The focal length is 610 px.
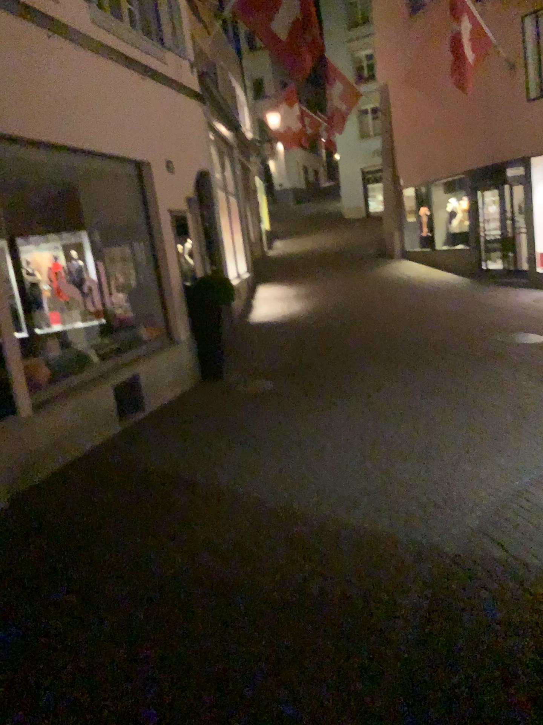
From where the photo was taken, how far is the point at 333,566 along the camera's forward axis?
3.22 meters

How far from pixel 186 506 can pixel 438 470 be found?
1.92 meters

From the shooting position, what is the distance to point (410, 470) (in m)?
4.62

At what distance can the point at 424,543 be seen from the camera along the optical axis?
3439 mm

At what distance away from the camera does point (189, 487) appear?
4.40 meters

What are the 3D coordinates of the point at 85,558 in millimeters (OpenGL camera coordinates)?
(-1054, -1154, -3459)

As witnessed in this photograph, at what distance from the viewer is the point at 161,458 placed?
4930mm

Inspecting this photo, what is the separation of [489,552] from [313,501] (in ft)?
3.97

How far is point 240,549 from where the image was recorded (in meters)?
3.47

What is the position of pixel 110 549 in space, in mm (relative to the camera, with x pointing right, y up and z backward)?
(-930, -1132, -3539)

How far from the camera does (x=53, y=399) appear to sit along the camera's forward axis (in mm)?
4895

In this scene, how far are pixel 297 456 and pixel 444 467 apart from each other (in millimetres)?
1148

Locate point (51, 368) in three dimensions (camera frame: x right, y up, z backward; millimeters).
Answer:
(-1782, -111, -4945)

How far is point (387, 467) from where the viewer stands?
468cm

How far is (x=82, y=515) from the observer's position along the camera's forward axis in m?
4.03
